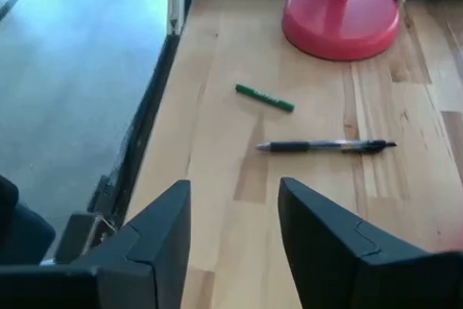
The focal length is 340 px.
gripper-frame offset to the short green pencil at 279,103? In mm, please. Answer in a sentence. Move the gripper 79 millimeters right, 44 millimeters down and 278 millimeters forward.
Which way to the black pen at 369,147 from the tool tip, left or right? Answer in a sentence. To center on the black pen at 369,147, the arm must translate right.
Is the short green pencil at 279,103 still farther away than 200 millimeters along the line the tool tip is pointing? yes
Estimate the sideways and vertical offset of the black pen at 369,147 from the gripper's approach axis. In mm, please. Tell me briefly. You'd move 159 millimeters right and 74 millimeters down.
